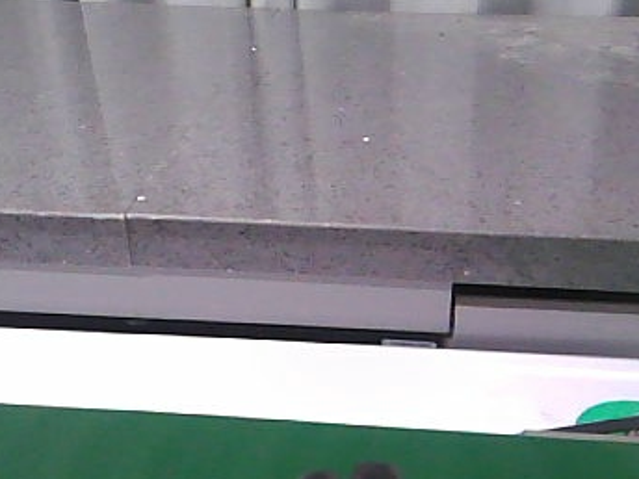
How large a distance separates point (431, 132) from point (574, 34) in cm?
38.7

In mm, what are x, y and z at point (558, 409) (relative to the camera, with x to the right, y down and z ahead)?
(154, 109, 581)

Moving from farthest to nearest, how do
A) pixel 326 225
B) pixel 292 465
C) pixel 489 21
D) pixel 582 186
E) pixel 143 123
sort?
1. pixel 489 21
2. pixel 143 123
3. pixel 582 186
4. pixel 326 225
5. pixel 292 465

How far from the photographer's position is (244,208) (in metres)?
0.630

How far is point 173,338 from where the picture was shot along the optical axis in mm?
656

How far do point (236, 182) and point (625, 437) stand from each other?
13.26 inches

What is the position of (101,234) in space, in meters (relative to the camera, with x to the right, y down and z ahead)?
(-0.147, -0.003, 0.624)

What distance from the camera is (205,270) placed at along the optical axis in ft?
2.068

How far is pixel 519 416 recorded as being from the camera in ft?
1.882

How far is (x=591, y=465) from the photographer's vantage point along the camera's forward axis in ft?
1.406

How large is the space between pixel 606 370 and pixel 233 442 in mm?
296

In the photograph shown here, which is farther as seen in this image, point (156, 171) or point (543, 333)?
point (156, 171)

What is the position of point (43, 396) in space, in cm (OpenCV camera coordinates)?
(-17.8, 10.1, 59.1)

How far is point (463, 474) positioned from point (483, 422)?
0.489ft

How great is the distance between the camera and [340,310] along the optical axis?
650 mm

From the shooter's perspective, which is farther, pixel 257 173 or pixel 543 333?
pixel 257 173

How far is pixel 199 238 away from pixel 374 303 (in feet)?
0.429

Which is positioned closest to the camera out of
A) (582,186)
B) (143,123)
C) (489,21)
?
(582,186)

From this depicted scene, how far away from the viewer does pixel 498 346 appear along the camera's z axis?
651 millimetres

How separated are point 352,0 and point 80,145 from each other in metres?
0.596

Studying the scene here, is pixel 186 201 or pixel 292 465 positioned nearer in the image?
pixel 292 465

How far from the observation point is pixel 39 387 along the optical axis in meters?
0.599

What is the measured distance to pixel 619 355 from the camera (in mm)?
640
